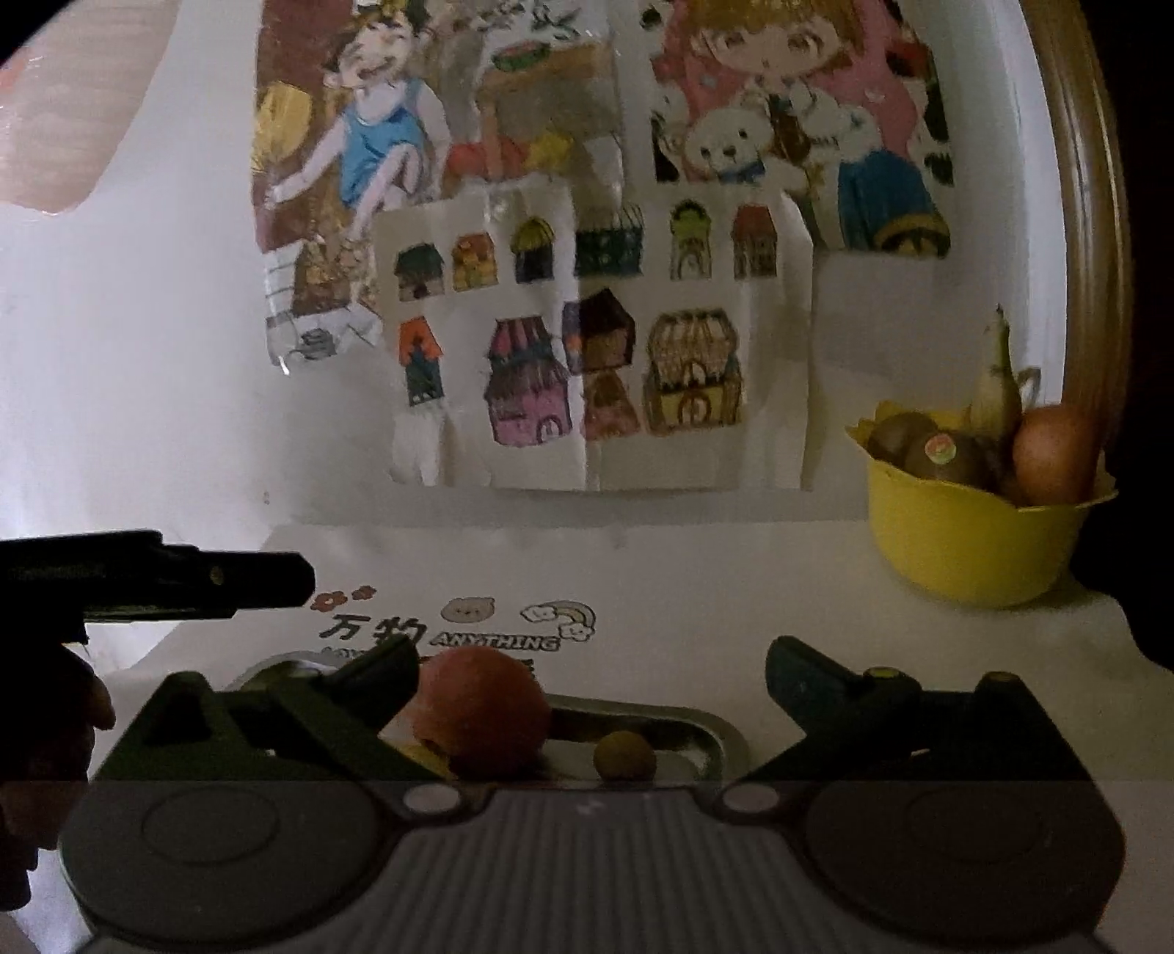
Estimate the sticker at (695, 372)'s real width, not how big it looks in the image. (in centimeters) That'd be about 8 centimeters.
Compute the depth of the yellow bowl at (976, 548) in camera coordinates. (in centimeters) 27 centimeters, roughly.
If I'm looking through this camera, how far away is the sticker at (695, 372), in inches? About 17 inches.
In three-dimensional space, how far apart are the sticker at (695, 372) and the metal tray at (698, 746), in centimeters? Close to 30 centimeters.
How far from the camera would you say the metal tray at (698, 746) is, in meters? Estimated at 0.23 meters.
